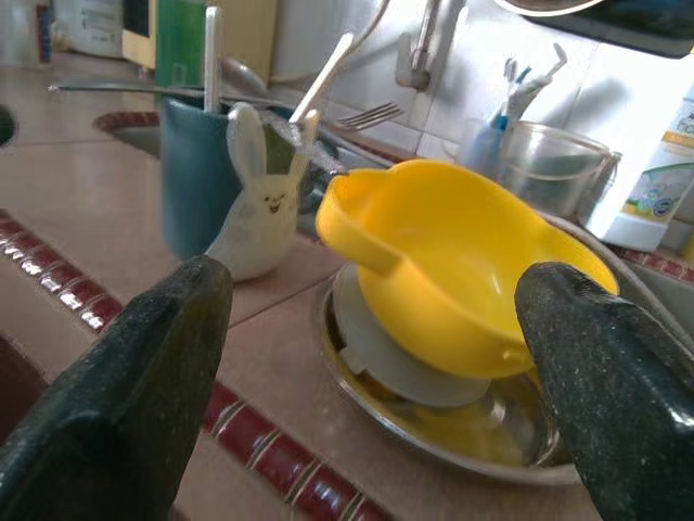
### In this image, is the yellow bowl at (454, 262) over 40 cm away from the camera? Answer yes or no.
No.

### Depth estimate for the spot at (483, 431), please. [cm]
18.9 cm.

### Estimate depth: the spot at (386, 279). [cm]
16.5 cm.

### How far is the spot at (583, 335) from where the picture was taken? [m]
0.074 m.

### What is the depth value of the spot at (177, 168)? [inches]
8.6 in.

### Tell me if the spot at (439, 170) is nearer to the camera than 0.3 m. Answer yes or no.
Yes.

